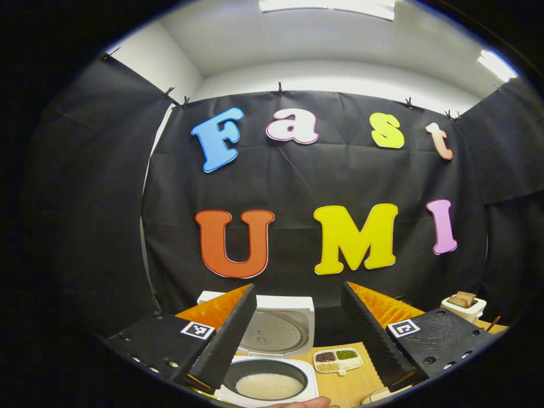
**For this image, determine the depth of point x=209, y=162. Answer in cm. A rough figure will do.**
69 cm.

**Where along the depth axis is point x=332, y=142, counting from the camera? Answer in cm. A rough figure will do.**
65 cm.

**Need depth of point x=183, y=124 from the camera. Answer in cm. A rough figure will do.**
74 cm.

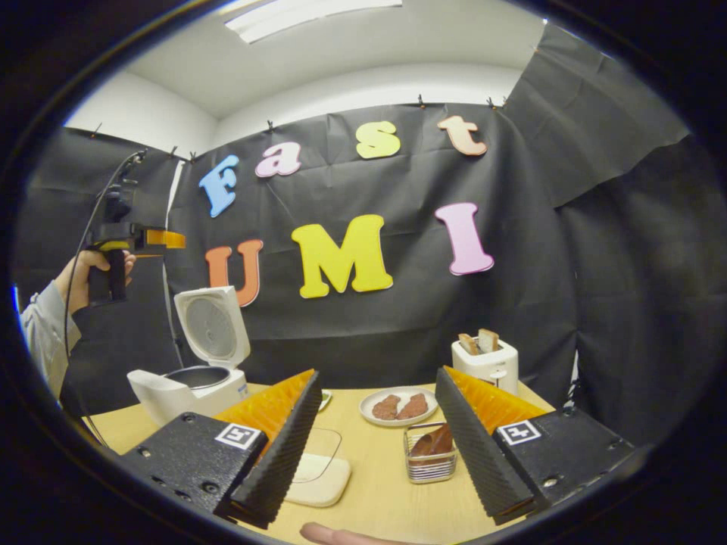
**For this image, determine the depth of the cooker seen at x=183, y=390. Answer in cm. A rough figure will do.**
31 cm.

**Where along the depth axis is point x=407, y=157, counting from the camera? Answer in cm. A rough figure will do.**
92 cm.

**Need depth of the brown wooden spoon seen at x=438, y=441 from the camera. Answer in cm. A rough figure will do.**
27 cm.

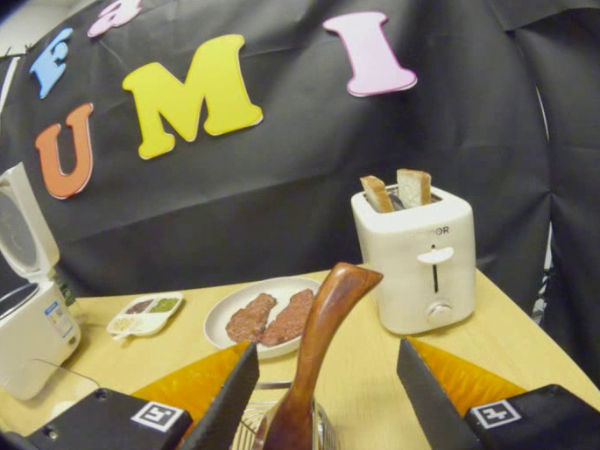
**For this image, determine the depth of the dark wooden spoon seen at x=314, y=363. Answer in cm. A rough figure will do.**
14 cm.

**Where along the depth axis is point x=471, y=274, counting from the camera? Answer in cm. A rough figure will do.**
27 cm.

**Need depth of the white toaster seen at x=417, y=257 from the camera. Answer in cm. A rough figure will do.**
26 cm.

